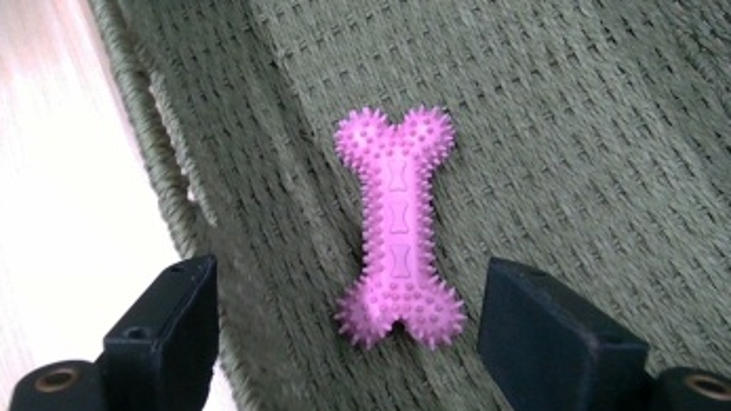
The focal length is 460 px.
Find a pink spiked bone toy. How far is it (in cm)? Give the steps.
Position in the image: (392, 152)
Edges: (399, 125), (401, 321)
Span in pixels = sqrt((401 - 399)**2 + (321 - 125)**2) = 196 px
True span ~ 9.4 cm
Distance = focal length * true span / span in pixels = 460 * 9.4 / 196 = 22.1 cm
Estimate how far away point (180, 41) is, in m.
0.28
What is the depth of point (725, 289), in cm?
21.3
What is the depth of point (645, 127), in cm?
23.3
